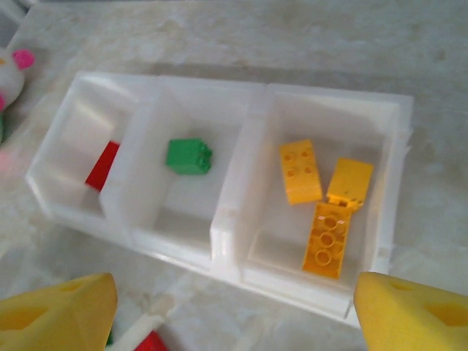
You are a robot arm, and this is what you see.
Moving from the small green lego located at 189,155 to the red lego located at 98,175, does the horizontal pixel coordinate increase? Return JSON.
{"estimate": "no"}

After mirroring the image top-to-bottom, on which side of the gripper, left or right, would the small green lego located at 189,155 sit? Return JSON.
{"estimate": "left"}

